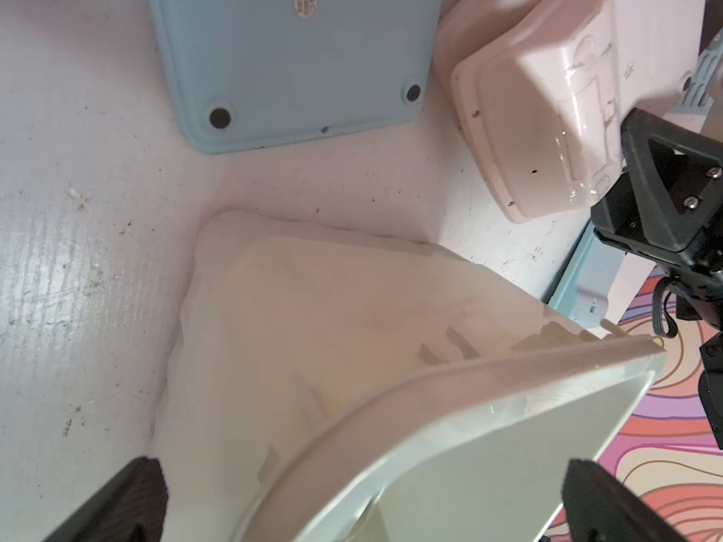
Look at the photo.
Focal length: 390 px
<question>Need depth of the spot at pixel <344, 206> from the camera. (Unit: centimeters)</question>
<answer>21.9 centimeters</answer>
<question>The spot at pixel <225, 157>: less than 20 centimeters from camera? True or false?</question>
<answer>True</answer>
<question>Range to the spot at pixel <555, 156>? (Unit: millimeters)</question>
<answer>210 millimeters</answer>
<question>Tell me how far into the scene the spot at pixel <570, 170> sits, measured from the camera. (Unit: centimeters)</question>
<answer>21.4 centimeters</answer>
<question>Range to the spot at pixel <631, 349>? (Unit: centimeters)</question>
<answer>14.8 centimeters</answer>
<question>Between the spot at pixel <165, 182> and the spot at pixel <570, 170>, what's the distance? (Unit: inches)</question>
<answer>8.1 inches</answer>
